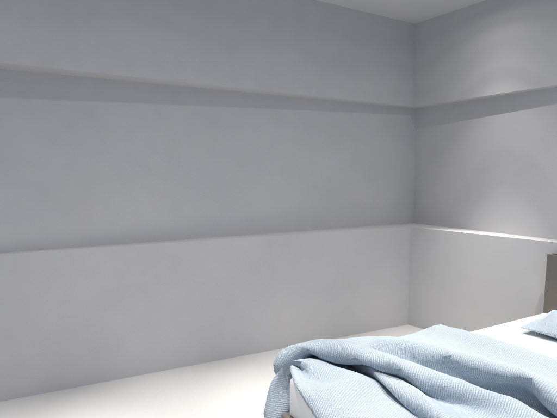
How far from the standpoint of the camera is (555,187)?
350 centimetres

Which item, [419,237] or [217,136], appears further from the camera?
[419,237]

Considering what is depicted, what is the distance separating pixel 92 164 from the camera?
10.4 ft

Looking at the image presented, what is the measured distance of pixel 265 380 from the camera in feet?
10.6

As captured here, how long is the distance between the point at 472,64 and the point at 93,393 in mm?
3726

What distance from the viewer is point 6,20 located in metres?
2.71

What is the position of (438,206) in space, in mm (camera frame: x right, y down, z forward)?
(1467, -27, 4419)

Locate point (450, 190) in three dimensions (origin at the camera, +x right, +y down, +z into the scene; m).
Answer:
(1.53, -0.16, 4.30)

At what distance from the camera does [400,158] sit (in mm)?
4555

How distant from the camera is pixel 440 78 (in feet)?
13.8

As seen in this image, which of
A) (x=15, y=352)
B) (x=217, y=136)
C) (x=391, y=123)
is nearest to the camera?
(x=15, y=352)

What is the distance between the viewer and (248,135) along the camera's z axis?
3723mm

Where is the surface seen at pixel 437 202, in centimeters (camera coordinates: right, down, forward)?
(146, -6, 443)

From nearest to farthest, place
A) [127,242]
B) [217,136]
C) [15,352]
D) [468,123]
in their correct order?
[15,352], [127,242], [217,136], [468,123]

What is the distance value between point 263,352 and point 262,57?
7.36 ft

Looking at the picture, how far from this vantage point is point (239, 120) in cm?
367

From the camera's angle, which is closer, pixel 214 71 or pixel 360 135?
pixel 214 71

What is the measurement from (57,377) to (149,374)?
22.8 inches

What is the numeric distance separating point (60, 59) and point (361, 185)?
102 inches

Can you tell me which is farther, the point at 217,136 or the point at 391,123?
the point at 391,123

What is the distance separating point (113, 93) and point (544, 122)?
3.07 metres

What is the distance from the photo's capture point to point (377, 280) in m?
4.22

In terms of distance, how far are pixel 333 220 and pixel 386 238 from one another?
50 cm
